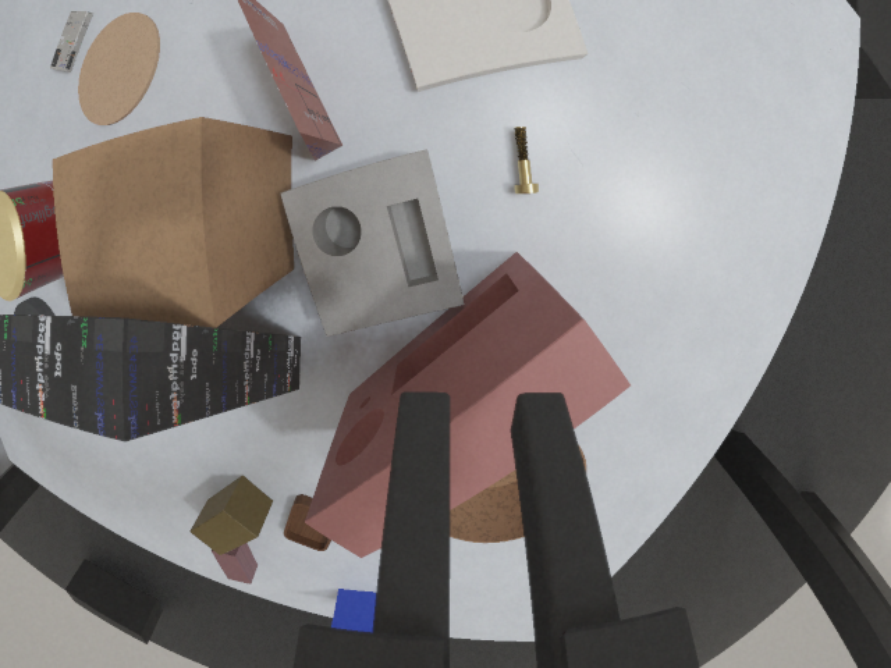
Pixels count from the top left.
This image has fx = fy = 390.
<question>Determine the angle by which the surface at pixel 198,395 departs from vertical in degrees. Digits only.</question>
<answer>0</answer>
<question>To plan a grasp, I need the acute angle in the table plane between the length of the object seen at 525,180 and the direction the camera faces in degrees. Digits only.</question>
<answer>5</answer>
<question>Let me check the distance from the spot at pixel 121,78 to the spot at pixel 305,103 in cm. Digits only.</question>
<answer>19.1</answer>
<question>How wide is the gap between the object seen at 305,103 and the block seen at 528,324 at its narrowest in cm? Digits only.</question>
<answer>12.6</answer>
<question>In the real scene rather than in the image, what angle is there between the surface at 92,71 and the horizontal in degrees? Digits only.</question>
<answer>0</answer>
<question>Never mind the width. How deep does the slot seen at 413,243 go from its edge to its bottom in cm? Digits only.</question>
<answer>1.6</answer>
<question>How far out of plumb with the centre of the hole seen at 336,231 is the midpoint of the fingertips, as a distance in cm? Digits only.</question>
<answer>7.5</answer>
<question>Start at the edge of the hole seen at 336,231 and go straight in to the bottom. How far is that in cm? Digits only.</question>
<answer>2.8</answer>
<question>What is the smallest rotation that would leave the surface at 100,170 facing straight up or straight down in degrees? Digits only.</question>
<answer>0</answer>
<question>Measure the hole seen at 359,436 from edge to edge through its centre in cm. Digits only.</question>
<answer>4.0</answer>
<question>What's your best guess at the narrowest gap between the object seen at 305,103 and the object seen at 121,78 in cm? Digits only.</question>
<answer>8.7</answer>
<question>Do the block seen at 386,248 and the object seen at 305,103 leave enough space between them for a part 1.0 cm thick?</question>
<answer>Yes</answer>
